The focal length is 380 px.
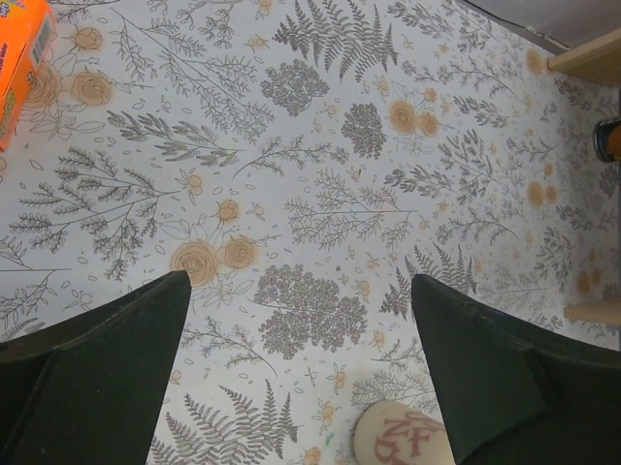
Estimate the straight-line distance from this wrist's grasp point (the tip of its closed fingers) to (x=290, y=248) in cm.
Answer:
21.8

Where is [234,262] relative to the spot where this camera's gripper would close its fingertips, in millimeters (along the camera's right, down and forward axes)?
(-60, 5, 192)

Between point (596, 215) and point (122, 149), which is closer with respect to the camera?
point (122, 149)

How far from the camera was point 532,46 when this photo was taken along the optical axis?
0.567 metres

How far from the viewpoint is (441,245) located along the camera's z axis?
1.508 ft

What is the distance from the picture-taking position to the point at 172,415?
1.020 ft

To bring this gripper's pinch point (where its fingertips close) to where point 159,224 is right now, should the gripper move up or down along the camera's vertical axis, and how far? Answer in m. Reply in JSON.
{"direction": "up", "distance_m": 0.028}

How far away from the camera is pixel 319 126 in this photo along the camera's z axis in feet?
1.274

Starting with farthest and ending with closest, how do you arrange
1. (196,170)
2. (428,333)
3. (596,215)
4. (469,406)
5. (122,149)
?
(596,215), (196,170), (122,149), (428,333), (469,406)

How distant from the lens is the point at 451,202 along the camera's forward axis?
1.545 ft

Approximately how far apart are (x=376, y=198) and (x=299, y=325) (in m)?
0.161

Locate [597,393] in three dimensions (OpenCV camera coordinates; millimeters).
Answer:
(44, 24, 56)

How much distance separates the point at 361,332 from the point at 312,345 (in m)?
0.059

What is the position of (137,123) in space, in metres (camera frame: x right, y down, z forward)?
(-0.135, -0.092, 0.308)

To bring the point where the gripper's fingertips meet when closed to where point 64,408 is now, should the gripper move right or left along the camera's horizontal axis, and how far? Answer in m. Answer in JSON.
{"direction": "left", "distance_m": 0.045}

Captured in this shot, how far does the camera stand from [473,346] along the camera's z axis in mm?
97

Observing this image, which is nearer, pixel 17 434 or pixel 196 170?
pixel 17 434

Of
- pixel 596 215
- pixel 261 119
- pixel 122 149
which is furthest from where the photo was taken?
pixel 596 215

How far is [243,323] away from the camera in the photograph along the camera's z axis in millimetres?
342

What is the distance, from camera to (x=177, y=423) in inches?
12.30

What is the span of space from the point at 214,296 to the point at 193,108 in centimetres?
16.6

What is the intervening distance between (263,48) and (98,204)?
0.209 metres

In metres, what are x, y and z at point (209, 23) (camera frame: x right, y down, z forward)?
(-0.085, -0.192, 0.340)

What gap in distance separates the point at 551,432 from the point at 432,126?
1.456ft

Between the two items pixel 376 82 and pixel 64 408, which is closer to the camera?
pixel 64 408

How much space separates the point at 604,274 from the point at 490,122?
355 millimetres

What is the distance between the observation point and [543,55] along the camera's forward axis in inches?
22.82
